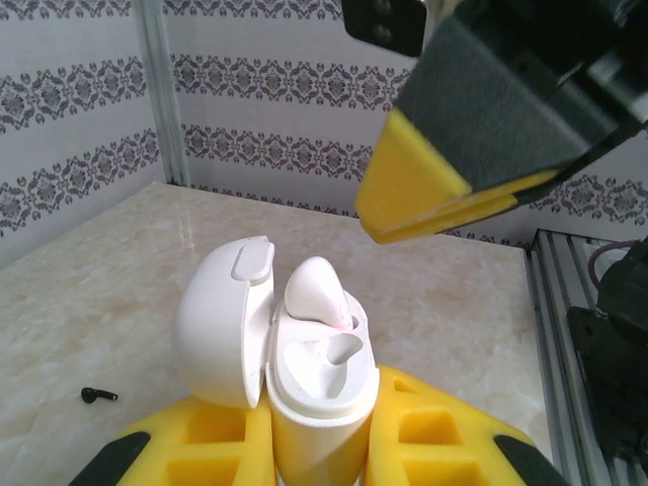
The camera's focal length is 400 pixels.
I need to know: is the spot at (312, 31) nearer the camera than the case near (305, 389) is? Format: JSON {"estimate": false}
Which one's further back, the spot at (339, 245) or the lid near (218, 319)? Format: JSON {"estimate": "spot at (339, 245)"}
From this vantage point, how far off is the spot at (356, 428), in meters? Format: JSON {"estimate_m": 0.068}
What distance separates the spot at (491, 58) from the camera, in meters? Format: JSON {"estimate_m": 0.114}
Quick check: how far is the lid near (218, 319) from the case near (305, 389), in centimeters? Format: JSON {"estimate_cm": 2.0}
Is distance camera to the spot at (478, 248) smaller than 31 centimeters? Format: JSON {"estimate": false}
